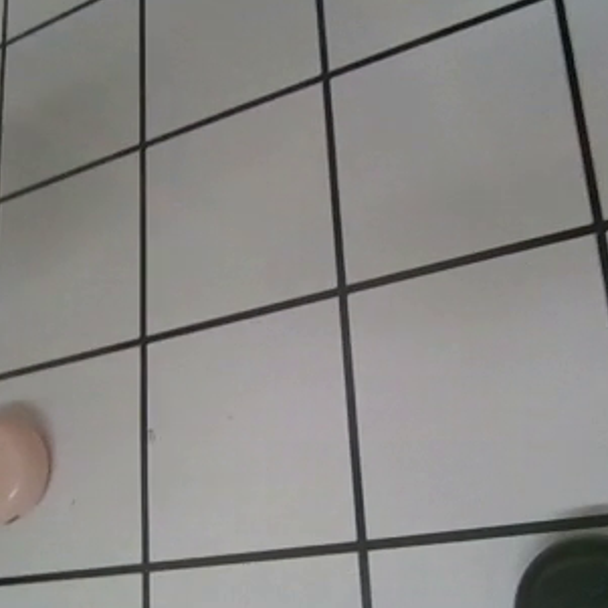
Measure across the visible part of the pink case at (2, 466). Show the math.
Physical size ≈ 4.8 cm
Opposite edges: (2, 417), (2, 522)
Apparent size = 522 − 417 = 105 px
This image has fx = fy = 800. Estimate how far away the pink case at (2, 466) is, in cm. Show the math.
Distance from the camera = focal length × physical size ÷ apparent size = 800 × 4.8 ÷ 105 = 36.6 cm
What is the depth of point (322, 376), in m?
0.315
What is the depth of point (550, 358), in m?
0.276
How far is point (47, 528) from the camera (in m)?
0.363
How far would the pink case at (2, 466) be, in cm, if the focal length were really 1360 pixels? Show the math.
Distance from the camera = focal length × physical size ÷ apparent size = 1360 × 4.8 ÷ 105 = 62.2 cm
